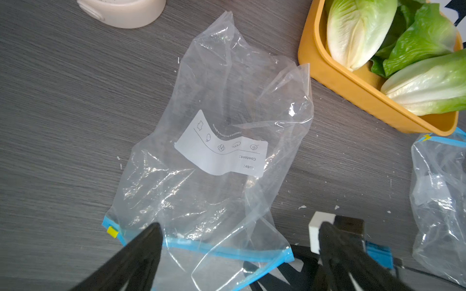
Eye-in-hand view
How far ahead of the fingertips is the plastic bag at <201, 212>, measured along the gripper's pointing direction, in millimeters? Around 105 millimeters forward.
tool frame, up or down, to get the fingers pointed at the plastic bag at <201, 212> The gripper should go down.
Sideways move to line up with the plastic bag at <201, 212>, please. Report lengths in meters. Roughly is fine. From here, 0.05 meters left.
